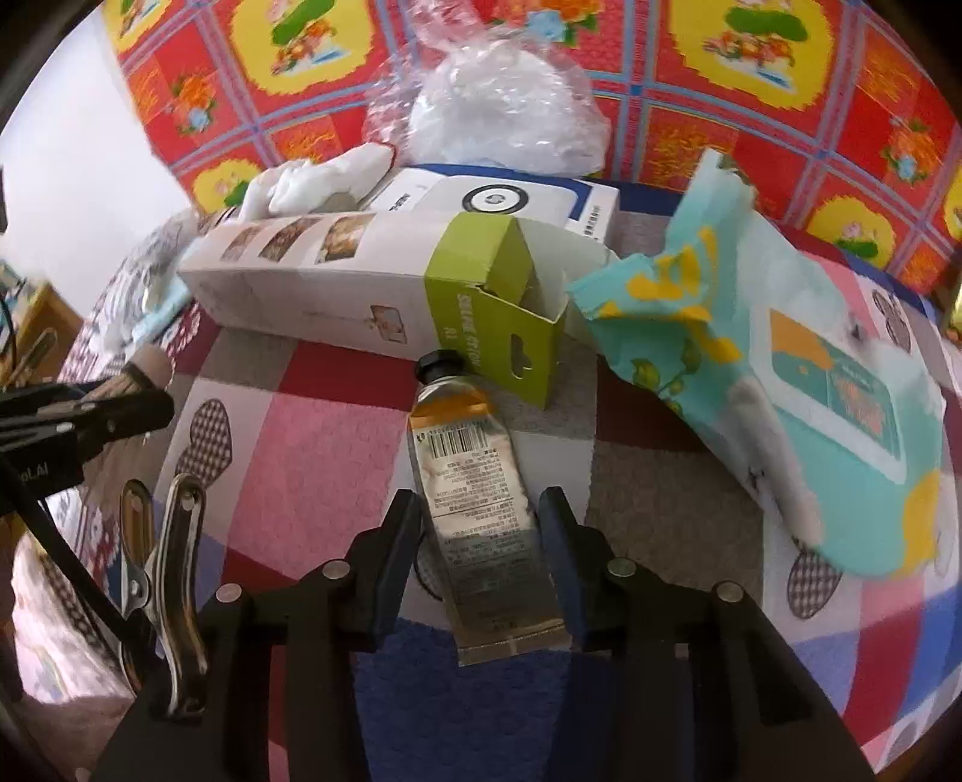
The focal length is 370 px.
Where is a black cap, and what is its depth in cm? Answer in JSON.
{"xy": [439, 366], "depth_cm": 13.8}
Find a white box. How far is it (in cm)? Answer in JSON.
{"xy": [511, 199], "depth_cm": 16.0}
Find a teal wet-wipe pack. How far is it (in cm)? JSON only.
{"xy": [799, 385], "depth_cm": 9.3}
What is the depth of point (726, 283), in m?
0.097
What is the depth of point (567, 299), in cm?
10.6
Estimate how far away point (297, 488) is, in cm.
13.8
